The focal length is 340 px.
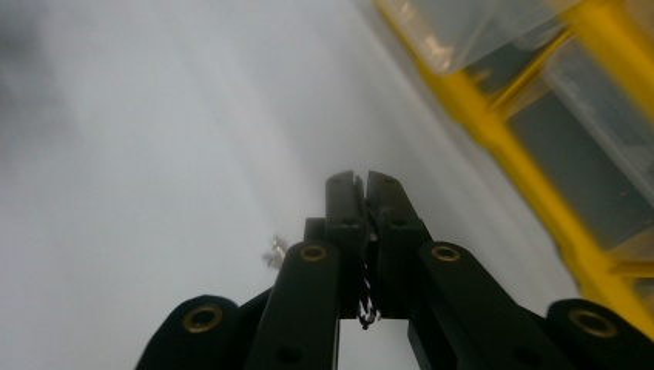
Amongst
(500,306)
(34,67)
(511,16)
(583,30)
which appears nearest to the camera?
(500,306)

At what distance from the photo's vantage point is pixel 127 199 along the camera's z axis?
246 millimetres

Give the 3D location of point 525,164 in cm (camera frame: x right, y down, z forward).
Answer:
(13.3, -1.4, 22.4)

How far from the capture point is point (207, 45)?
10.92 inches

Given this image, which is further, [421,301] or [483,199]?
[483,199]

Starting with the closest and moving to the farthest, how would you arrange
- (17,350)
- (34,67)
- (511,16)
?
(511,16), (17,350), (34,67)

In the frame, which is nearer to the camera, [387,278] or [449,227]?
[387,278]

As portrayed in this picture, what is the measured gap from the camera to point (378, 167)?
0.250 m

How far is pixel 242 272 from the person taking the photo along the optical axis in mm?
233

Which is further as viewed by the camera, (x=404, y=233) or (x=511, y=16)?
(x=511, y=16)

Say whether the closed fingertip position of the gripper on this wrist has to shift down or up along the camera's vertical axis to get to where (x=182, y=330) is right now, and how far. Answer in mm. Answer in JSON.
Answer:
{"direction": "down", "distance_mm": 17}

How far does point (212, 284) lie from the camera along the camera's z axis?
9.11 inches

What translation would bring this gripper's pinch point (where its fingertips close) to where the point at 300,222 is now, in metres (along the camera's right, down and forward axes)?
(-0.028, 0.021, 0.128)

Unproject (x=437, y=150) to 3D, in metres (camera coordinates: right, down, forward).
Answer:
(0.084, -0.026, 0.253)

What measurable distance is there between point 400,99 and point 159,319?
0.775 ft

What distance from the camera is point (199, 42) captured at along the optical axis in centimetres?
27.8

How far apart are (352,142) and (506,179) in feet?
0.385

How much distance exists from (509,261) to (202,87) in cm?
26.5

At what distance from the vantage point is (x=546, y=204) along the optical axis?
0.219m

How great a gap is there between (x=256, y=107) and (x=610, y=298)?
0.884ft

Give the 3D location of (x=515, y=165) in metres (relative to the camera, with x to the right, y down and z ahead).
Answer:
(0.128, -0.013, 0.226)

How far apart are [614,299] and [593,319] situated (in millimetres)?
202

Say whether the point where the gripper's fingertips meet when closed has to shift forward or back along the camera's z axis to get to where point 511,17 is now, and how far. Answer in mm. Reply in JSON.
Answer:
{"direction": "forward", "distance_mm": 56}

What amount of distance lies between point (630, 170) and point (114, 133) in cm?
32.2

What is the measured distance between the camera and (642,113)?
13.8cm

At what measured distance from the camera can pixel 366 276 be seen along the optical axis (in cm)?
8.2

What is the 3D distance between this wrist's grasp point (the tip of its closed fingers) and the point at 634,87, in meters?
0.127
